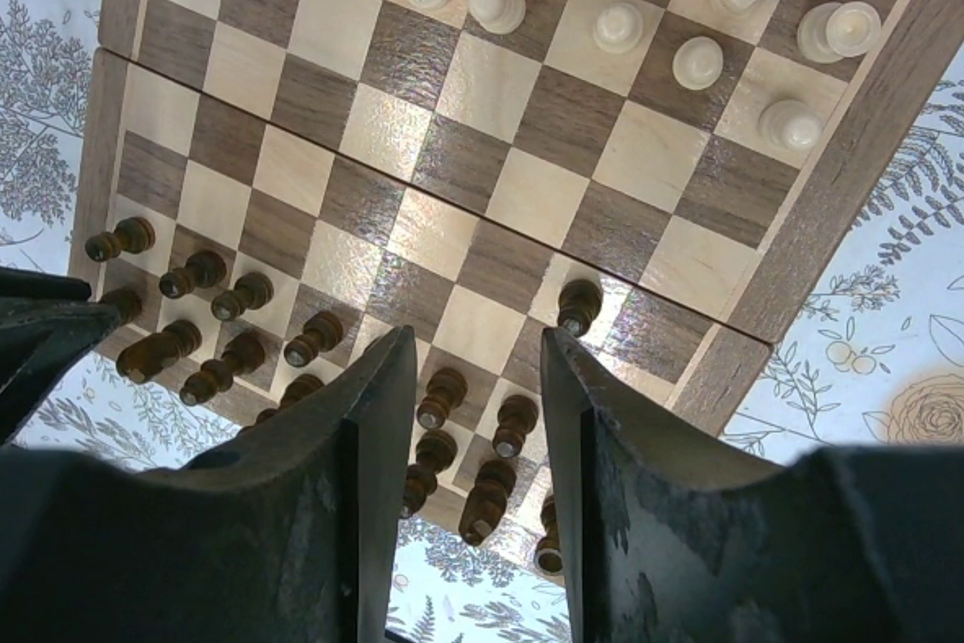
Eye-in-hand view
Prompt: If I wanted my jaws lined up with the dark pawn at (132, 235), how far would I slide sideways? A rough figure will do.
Response: 6 inches to the left

Prompt: Are the gripper and the varnished board at (353, 243) aligned to within 1 inch? Write 1 for yes and 0 for no.
Response: 0

Prompt: how far do I still have to push forward to be even with the dark pawn at (132, 235)
A rough figure will do.
Response: 4 inches

